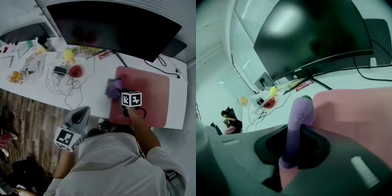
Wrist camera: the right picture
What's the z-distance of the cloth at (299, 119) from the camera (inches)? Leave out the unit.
3.7

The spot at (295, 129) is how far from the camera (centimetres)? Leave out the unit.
9.1

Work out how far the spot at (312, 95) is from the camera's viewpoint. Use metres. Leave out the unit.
0.258

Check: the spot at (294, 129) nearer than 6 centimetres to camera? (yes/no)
No

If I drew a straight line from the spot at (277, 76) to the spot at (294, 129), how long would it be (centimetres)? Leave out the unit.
42.1

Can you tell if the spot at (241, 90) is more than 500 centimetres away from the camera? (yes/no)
No

